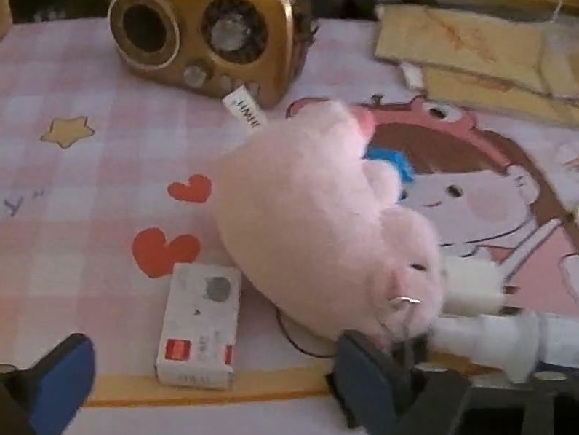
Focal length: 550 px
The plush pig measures 7.1 centimeters across.
